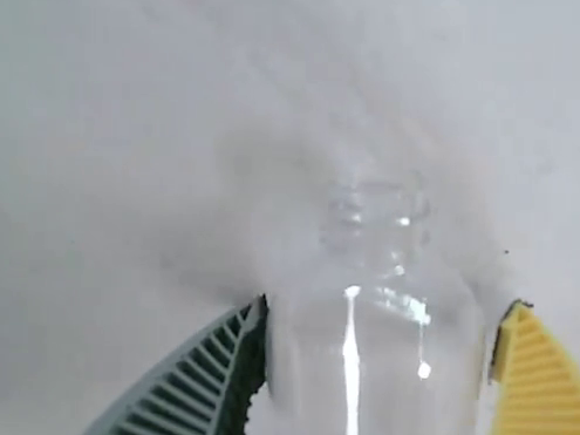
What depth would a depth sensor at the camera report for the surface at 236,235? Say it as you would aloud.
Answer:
twelve centimetres
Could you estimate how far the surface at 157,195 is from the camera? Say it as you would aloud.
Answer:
twelve centimetres
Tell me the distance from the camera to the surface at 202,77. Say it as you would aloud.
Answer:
eleven centimetres
